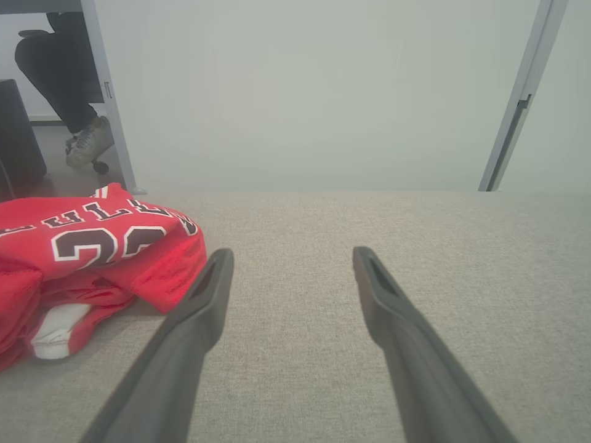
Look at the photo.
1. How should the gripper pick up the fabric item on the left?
Pinch a raised fold of the cloth and lift it gently so it doesn't snag.
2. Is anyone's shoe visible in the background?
Yes, a shoe can be seen in the background.
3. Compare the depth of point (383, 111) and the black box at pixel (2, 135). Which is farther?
the black box at pixel (2, 135)
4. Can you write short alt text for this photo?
A gripper's two dark fingers reach over a plain textured surface with a crumpled red jersey on the left.
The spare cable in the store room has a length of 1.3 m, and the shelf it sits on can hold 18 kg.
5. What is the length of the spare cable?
1.3 m
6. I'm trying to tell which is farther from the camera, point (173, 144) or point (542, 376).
point (173, 144)
